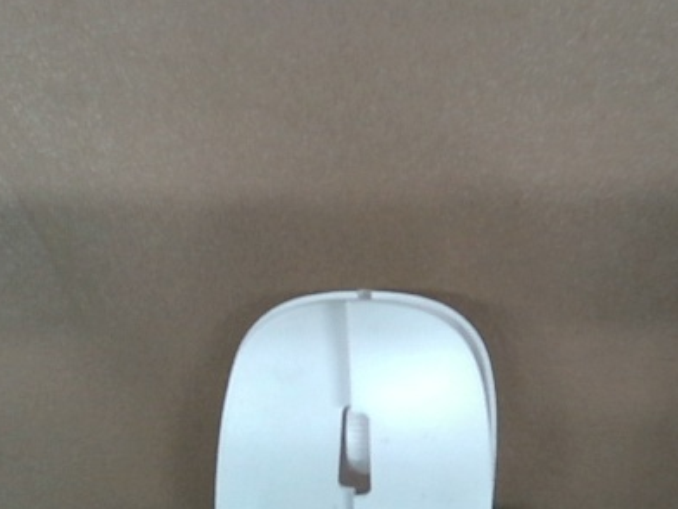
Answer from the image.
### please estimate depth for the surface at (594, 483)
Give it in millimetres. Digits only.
145

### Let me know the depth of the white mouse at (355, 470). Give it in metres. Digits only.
0.135

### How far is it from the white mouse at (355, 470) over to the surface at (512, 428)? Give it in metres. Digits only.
0.037

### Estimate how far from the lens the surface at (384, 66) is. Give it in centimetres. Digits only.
14.0

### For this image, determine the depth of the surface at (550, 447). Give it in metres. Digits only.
0.145

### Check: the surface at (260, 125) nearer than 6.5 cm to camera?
no

